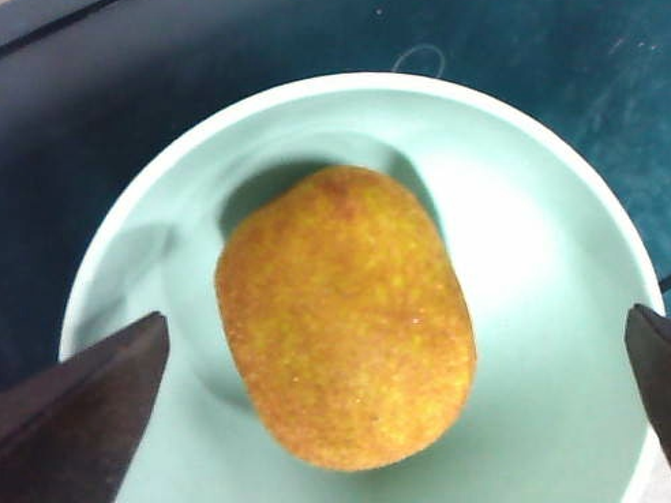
Prompt: how far away is the mint-teal bowl located at [540, 244] from the camera in this shot
I need it in inches.
Response: 6.5 inches.

Prompt: width of the brownish-orange fruit located at [345, 315]? I need it in inches.
Response: 2.2 inches.

Prompt: Compute the depth of the brownish-orange fruit located at [345, 315] in camera coordinates. I need it in inches.
Response: 5.3 inches.

